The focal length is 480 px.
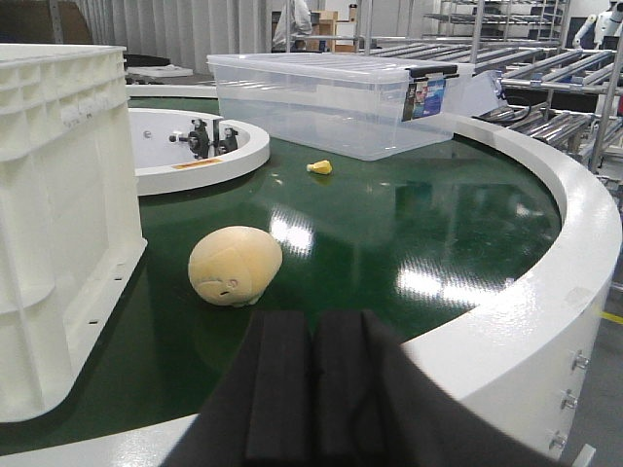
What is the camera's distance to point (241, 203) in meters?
0.692

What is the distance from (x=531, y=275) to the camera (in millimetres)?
407

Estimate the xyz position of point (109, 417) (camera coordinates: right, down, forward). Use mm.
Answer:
(-126, 126, 304)

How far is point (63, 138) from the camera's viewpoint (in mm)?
334

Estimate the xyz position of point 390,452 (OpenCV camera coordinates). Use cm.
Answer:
(1.2, 3.7, 7.5)

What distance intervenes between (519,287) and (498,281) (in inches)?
4.02

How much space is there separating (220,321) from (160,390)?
0.089 m

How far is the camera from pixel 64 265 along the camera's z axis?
353 mm

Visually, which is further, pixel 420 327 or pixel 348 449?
pixel 420 327

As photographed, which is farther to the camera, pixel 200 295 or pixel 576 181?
pixel 576 181

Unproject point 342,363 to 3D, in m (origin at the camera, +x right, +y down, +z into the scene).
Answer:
(0.006, 0.029, 0.096)

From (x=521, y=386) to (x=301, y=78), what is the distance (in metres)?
0.780

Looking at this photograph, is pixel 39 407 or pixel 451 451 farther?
pixel 39 407

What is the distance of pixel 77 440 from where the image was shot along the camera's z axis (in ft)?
0.964

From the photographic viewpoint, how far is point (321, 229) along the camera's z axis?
1.990 ft

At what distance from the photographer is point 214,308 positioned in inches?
16.72

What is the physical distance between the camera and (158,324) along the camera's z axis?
0.398m

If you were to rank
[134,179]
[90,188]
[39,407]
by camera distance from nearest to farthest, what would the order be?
1. [39,407]
2. [90,188]
3. [134,179]

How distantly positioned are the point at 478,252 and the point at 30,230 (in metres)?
0.444

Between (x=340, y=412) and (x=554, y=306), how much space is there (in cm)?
32.9

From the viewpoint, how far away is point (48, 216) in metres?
0.309

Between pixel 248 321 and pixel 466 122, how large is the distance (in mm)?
832

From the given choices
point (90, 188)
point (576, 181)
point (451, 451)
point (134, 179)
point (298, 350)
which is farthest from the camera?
point (576, 181)
